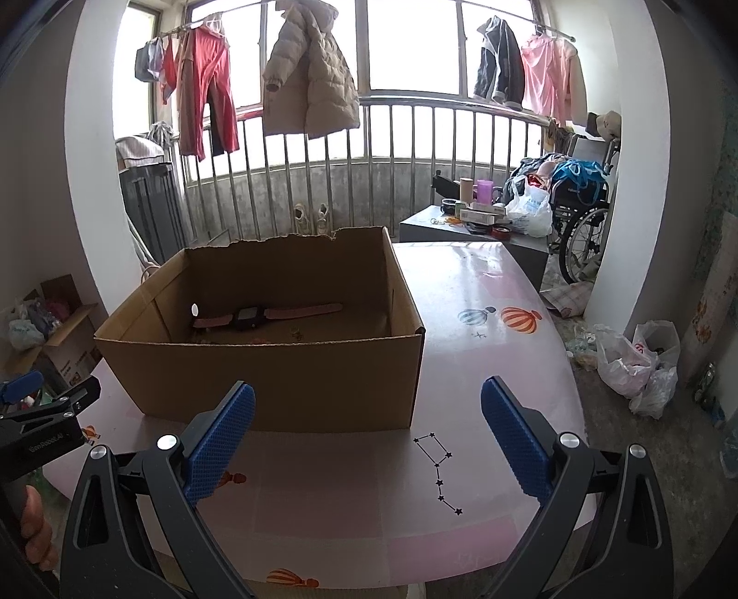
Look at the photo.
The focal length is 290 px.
Query: How far off is the table at <485, 360> from whoever took this picture?
Result: 12.0 inches
Query: Is pixel <451, 319> more remote from the camera than the wheelchair at <582, 221>? (yes/no)
Result: No
Query: In this photo, does pixel <388, 66> lie less than 98 inches from the point the shot was taken from? (yes/no)
Result: Yes
Query: Pixel <238, 326> — depth?
Result: 14.1 inches
Query: pixel <465, 501> further from lens than pixel <286, 329>
(yes/no)
Result: No
Query: Give me the direct distance from the table at <485, 360> to pixel <451, 319>.
Result: 3.5 inches
Query: Pixel <128, 259> — depth?
Result: 34.0 inches
